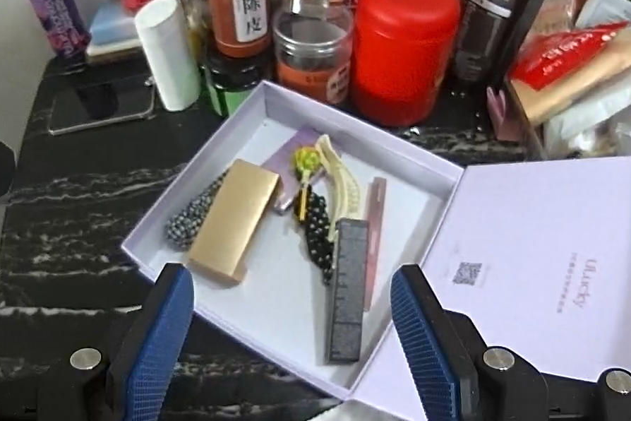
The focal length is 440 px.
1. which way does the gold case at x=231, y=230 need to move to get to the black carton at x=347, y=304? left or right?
right
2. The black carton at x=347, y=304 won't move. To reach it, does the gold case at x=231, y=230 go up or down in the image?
down
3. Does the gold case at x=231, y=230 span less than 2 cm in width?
no
